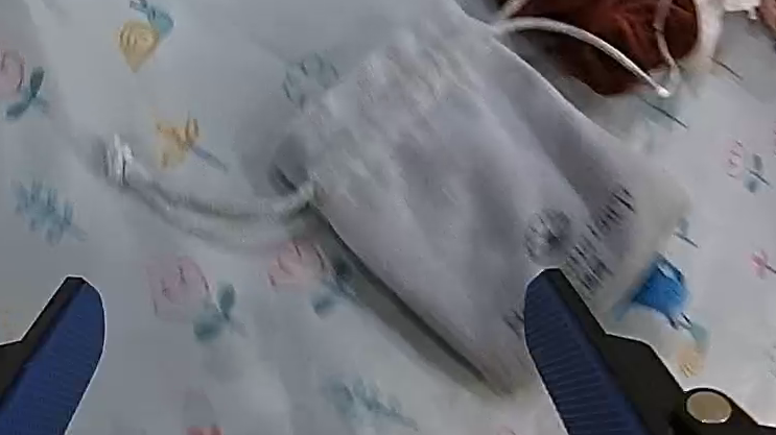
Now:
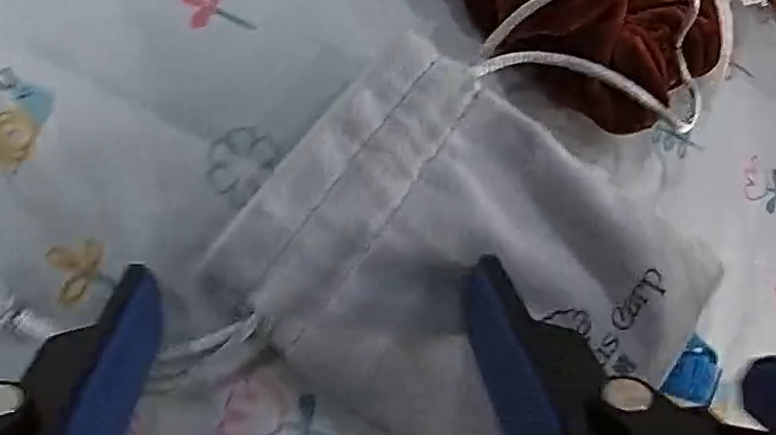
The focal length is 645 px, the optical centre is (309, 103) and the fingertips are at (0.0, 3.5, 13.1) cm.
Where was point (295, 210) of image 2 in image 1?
[347, 110]
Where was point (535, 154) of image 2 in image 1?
[535, 94]
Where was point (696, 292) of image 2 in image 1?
[661, 215]
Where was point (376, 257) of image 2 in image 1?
[406, 153]
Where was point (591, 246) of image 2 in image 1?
[576, 168]
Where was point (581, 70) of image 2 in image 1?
[574, 35]
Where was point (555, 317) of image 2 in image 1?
[541, 217]
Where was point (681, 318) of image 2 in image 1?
[649, 235]
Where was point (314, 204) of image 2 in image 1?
[362, 107]
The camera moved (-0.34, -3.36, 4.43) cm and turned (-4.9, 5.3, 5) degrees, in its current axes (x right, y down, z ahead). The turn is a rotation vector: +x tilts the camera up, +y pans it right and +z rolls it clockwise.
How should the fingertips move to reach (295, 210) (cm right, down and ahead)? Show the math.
Match in image 1: (347, 110)
Lens distortion: small
With the camera's turn undone = (347, 110) rotated by (4.9, -5.3, -5) degrees = (285, 54)
Disparity in y = 54 - 210 = -156 px
Pixels from centre = 54 - 103 = -49 px
Depth = (focal length · move down - pixels from centre · move ahead) / disparity = (645 · (-3.36) - (-49) · 4.43) / (-156) = (-2167.2 - (-217.07)) / (-156) = -1950.13 / (-156) = 12.5 cm
Right of the camera = (x - centre x) · depth / focal length = (295 - 309) · 12.5 / 645 = -0.3 cm
Down from the camera = (y - centre y) · depth / focal length = (210 - 103) · 12.5 / 645 = 2.1 cm
Offset = (right, down, depth) - fingertips = (-0.3, 2.1, 12.5) - (0.0, 3.5, 13.1) = (-0.3, -1.4, -0.6) cm
Between the fingers? maybe
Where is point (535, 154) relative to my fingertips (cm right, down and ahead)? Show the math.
Match in image 1: (535, 94)
Lens distortion: small
With the camera's turn undone = (535, 94) rotated by (4.9, -5.3, -5) degrees = (467, 23)
Disparity in y = 23 - 154 = -131 px
Pixels from centre = 23 - 103 = -80 px
Depth = (focal length · move down - pixels from centre · move ahead) / disparity = (645 · (-3.36) - (-80) · 4.43) / (-131) = (-2167.2 - (-354.4)) / (-131) = -1812.8 / (-131) = 13.8 cm
Right of the camera ≈ 5.1 cm
Down from the camera ≈ 1.2 cm
Offset = (right, down, depth) - fingertips = (5.1, 1.2, 13.8) - (0.0, 3.5, 13.1) = (5.1, -2.3, 0.7) cm
Between the fingers? no
